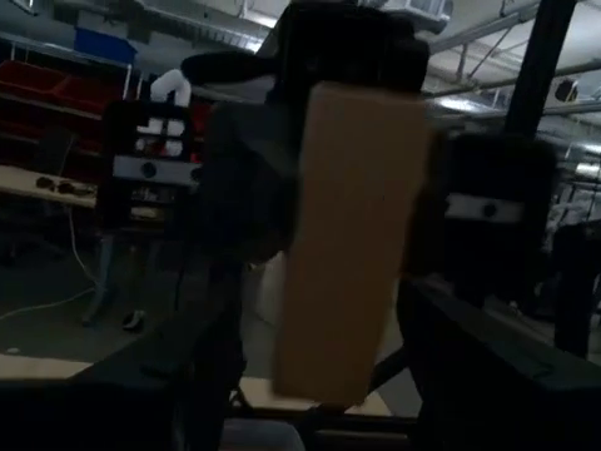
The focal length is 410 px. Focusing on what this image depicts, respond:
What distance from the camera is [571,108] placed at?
14.217 feet

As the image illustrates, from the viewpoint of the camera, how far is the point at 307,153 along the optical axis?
0.087 m

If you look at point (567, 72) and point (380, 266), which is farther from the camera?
point (567, 72)

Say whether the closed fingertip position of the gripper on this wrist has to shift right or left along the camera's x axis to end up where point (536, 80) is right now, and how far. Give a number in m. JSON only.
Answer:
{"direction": "right", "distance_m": 0.318}

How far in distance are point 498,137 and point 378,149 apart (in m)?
0.110

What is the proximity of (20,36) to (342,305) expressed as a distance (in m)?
4.046

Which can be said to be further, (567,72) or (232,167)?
(567,72)

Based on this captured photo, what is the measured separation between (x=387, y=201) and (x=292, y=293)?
0.030 metres

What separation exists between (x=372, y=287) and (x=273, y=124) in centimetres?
7.7

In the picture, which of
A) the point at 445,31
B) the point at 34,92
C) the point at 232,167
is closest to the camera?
the point at 232,167

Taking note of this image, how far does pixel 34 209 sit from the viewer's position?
316.9cm

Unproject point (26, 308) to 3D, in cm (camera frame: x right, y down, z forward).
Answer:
(-161.3, 49.1, 231.1)

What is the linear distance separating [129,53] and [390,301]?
12.284ft

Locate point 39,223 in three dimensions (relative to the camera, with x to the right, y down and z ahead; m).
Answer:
(-2.101, -0.015, 3.167)

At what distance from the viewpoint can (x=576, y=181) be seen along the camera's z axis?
4.533 meters

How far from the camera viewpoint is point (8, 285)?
2.545 meters

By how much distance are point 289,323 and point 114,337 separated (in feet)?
8.112

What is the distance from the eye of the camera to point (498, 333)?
0.075 m

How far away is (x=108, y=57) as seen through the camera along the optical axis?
3210 mm

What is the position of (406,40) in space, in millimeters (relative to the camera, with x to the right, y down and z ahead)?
(47, -83, 183)

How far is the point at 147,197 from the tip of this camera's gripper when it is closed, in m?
0.098

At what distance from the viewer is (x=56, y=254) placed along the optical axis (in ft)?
10.453

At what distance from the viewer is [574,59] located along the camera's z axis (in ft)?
13.239

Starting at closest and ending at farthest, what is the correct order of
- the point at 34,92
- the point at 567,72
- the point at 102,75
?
the point at 34,92 → the point at 102,75 → the point at 567,72

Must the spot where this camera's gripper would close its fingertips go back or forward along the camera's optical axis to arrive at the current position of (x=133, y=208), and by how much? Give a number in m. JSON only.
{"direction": "forward", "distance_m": 0.059}

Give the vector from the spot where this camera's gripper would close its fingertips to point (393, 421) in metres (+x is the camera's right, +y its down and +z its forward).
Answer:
(0.150, 0.310, 0.571)

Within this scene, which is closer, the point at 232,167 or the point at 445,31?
the point at 232,167
